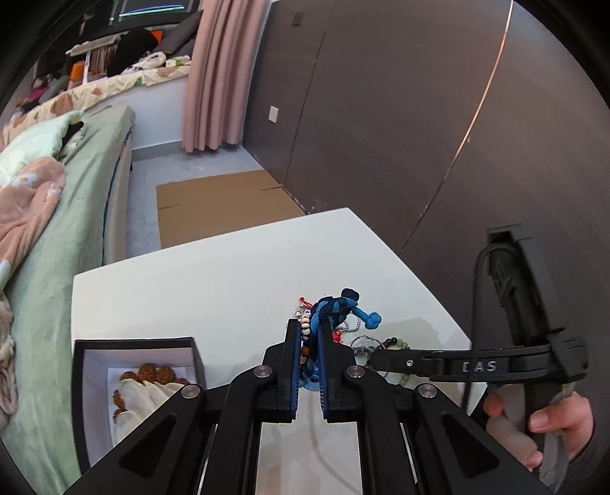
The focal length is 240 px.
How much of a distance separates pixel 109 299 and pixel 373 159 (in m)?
0.79

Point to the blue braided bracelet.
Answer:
(332, 310)

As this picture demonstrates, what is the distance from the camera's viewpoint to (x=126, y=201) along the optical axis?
774mm

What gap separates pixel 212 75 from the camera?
96.8 centimetres

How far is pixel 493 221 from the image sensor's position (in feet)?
1.48

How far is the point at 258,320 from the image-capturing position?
0.748ft

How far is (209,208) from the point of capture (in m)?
1.01

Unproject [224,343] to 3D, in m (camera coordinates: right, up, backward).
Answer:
(-0.077, -0.074, -0.202)

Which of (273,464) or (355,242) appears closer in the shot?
(273,464)

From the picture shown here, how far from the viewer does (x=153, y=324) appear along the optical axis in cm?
19.1

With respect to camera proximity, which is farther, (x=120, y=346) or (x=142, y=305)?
(x=142, y=305)

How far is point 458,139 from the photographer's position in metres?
0.46

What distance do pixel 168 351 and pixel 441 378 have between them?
0.596 ft

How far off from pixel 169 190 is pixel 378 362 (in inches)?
49.83

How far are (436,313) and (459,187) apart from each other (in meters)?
0.42

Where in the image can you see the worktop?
[214,282]

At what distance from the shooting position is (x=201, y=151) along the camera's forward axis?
1410mm

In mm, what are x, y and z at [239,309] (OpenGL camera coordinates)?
(-68, -46, -230)
